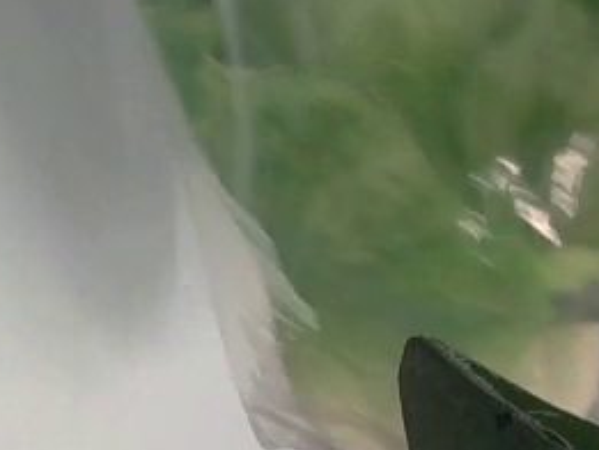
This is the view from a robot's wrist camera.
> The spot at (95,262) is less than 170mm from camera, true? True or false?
false
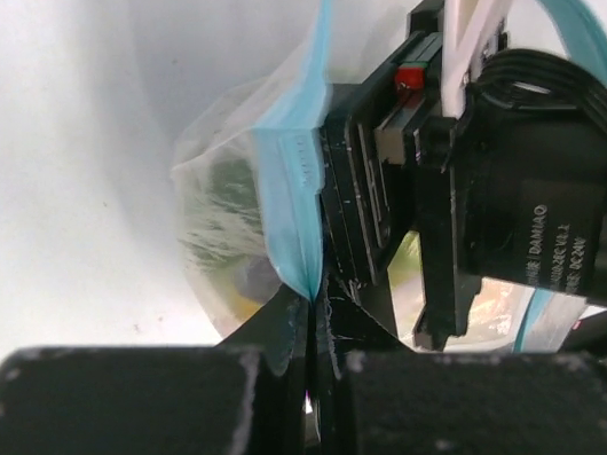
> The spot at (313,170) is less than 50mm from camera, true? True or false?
false
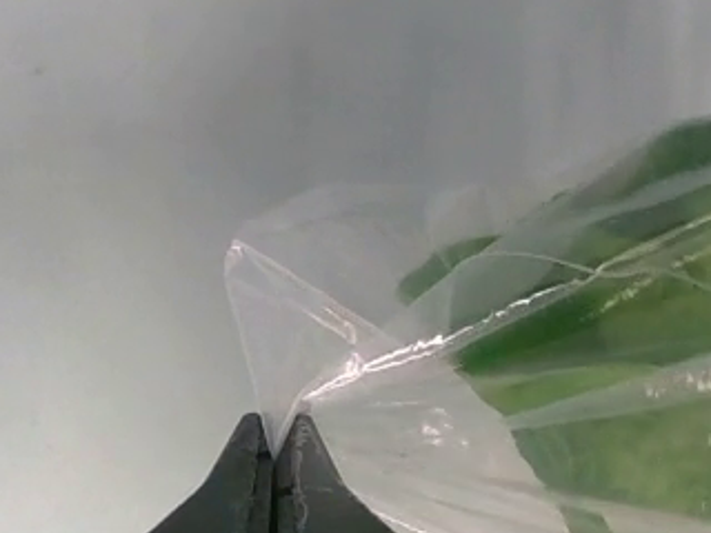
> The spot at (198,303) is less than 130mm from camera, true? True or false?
false
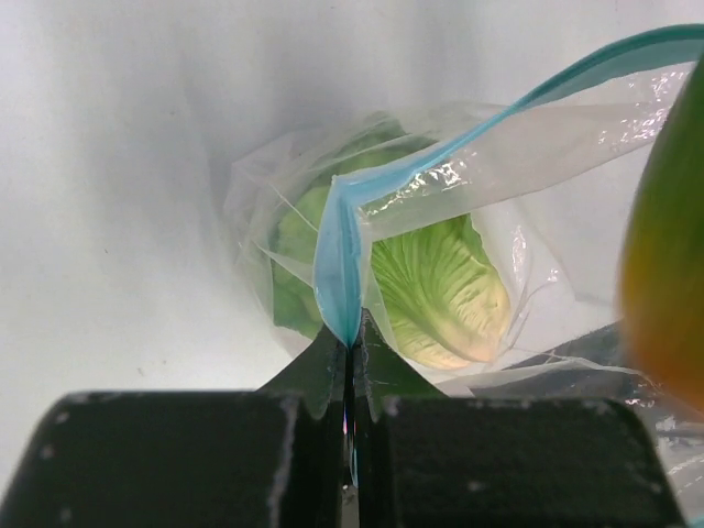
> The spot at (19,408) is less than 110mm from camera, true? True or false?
false
